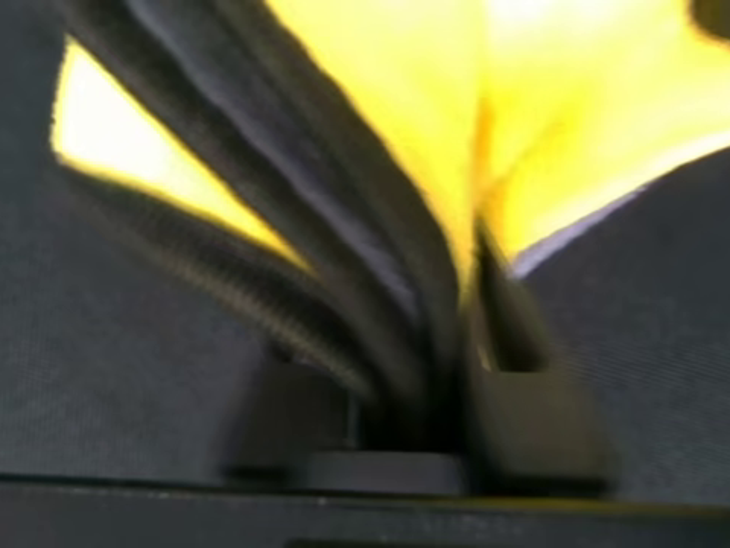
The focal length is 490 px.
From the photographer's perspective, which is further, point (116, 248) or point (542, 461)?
point (116, 248)

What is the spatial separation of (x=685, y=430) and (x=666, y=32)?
0.442 ft

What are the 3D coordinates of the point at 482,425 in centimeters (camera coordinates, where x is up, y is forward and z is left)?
(-2.5, 8.1, -1.9)

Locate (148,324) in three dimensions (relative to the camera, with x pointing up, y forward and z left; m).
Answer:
(-0.017, 0.159, 0.071)

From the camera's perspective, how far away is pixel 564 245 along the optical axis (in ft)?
0.531

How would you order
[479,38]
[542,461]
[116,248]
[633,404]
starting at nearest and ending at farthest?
[542,461]
[479,38]
[116,248]
[633,404]

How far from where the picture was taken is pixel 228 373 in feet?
0.525

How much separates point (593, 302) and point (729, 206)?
0.054 metres

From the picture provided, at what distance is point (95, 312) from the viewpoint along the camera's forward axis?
0.157 metres

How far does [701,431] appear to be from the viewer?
0.598ft

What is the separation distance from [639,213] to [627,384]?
0.195 ft

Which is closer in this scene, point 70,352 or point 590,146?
point 590,146

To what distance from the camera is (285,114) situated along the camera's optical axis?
124 millimetres

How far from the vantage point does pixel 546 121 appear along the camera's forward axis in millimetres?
137

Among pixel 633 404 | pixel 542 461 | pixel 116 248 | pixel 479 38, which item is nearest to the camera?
pixel 542 461

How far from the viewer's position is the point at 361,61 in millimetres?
130

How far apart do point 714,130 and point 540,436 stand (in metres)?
0.116

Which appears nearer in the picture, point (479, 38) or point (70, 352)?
point (479, 38)

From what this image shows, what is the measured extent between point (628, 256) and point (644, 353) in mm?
36

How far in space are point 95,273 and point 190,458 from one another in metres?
0.070

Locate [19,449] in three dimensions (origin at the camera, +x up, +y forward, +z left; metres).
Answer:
(-0.061, 0.164, 0.120)

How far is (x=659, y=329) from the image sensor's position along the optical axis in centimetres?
17.4

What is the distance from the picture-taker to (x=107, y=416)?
162 millimetres
